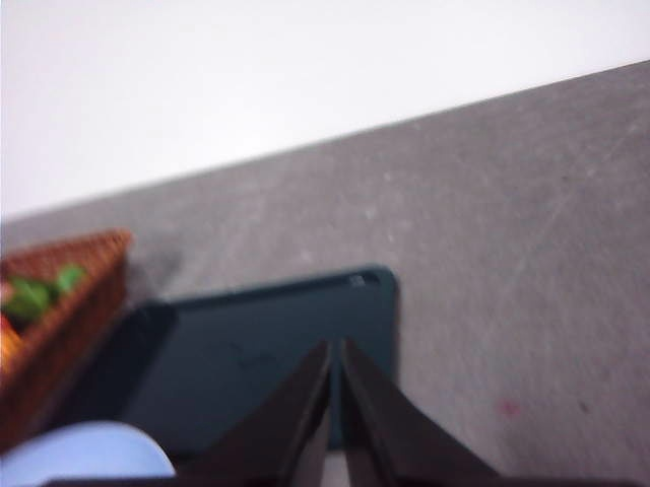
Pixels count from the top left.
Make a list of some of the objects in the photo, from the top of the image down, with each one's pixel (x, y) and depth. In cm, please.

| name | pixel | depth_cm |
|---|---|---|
| green vegetable | [68, 276] | 41.0 |
| green vegetable | [30, 298] | 44.5 |
| brown wicker basket | [53, 344] | 37.0 |
| dark green tray | [183, 372] | 34.9 |
| white plate | [98, 448] | 28.9 |

